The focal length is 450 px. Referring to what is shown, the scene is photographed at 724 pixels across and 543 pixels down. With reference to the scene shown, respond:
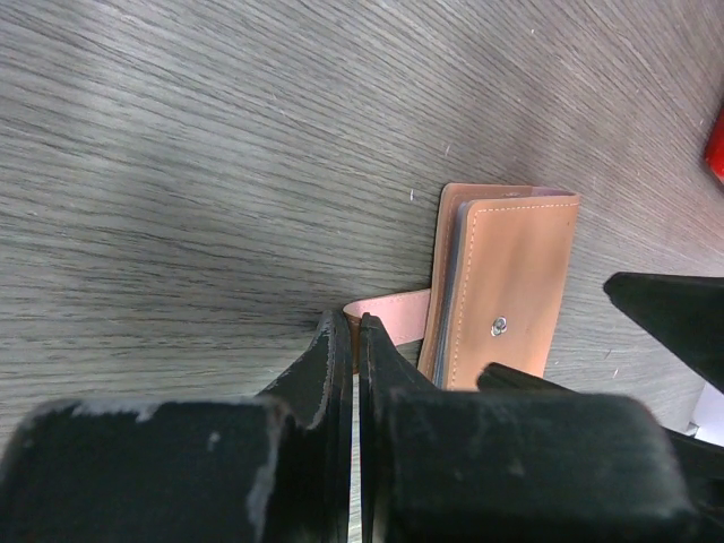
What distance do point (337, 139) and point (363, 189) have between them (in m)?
0.019

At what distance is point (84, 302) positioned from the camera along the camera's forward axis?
0.343 feet

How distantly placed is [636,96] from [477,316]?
0.558 ft

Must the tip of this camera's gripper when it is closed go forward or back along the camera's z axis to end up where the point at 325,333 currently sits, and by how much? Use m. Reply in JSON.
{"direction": "back", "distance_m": 0.026}

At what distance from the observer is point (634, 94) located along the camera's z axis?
23.9cm

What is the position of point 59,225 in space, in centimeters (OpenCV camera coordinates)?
(-6.7, -1.1, 9.7)

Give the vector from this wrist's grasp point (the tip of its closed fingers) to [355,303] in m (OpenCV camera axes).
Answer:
(0.001, -0.008, 0.008)

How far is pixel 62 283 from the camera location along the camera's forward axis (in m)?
0.101

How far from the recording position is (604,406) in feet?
0.111

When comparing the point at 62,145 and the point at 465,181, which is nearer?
the point at 62,145

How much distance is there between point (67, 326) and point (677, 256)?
415mm

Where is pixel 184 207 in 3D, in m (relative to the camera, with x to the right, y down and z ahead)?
(-0.045, -0.017, 0.113)

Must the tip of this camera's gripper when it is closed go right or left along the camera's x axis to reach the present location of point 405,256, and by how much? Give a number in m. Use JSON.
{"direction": "right", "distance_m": 0.019}

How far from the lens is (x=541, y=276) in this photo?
0.188 metres

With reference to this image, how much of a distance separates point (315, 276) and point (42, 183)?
0.076 meters

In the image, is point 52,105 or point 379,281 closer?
point 52,105

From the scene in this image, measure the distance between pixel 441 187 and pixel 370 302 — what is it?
51 millimetres

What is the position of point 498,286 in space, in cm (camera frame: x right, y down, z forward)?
(5.2, 0.5, 17.2)

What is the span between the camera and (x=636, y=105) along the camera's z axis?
243 millimetres

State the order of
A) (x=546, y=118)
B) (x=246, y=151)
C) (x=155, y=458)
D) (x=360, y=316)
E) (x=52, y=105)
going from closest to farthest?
(x=155, y=458)
(x=52, y=105)
(x=246, y=151)
(x=360, y=316)
(x=546, y=118)

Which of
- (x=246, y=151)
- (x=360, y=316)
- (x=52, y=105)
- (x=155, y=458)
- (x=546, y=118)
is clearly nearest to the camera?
(x=155, y=458)

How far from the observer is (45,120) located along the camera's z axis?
0.297 feet

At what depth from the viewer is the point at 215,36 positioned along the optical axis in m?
0.106

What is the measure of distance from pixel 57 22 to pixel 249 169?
1.95 inches

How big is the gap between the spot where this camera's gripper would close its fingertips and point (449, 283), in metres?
0.042

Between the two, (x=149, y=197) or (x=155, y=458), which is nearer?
(x=155, y=458)

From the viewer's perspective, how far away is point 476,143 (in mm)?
172
